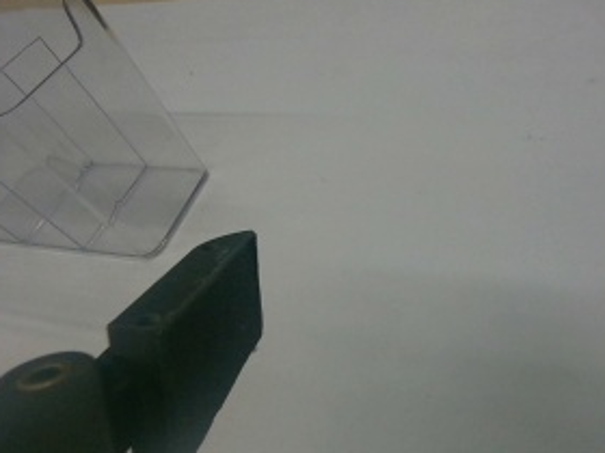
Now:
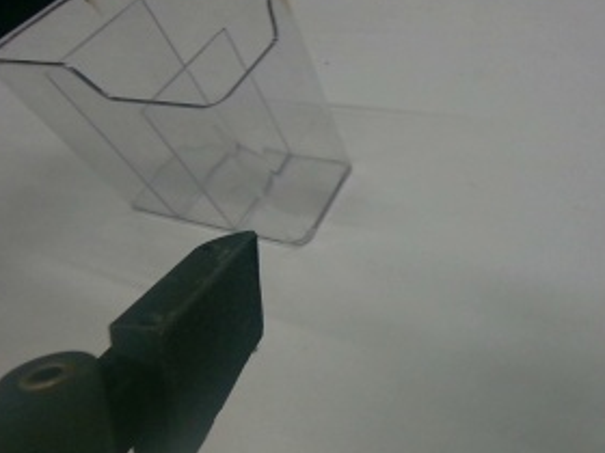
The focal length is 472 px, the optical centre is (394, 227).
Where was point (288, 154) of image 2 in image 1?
[118, 163]
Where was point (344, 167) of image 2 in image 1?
[199, 174]
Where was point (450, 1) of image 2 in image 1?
[316, 3]
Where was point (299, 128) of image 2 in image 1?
[129, 136]
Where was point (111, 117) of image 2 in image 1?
out of view
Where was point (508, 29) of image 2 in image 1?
[369, 26]
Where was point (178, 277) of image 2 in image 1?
on the gripper
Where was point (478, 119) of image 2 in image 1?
[335, 115]
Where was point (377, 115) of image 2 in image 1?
[238, 120]
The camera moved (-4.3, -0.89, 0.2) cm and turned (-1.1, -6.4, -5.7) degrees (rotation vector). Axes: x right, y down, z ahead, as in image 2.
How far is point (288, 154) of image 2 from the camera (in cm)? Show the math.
In image 1: (118, 163)
Lens distortion: small
Corrected for the turn = (118, 163) rotated by (1.1, 6.4, 5.7) degrees = (191, 134)
Disparity in x = 191 - 288 = -97 px
Pixels from centre = 191 - 394 = -203 px
Depth = (focal length × move right - pixels from centre × move ahead) / disparity = (472 × (-4.3) - (-203) × 0.2) / (-97) = (-2029.6 - (-40.6)) / (-97) = -1989 / (-97) = 20.5 cm
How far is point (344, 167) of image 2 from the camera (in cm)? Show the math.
In image 1: (199, 174)
Lens distortion: small
Corrected for the turn = (199, 174) rotated by (1.1, 6.4, 5.7) degrees = (264, 151)
Disparity in x = 264 - 344 = -80 px
Pixels from centre = 264 - 394 = -130 px
Depth = (focal length × move right - pixels from centre × move ahead) / disparity = (472 × (-4.3) - (-130) × 0.2) / (-80) = (-2029.6 - (-26)) / (-80) = -2003.6 / (-80) = 25.0 cm
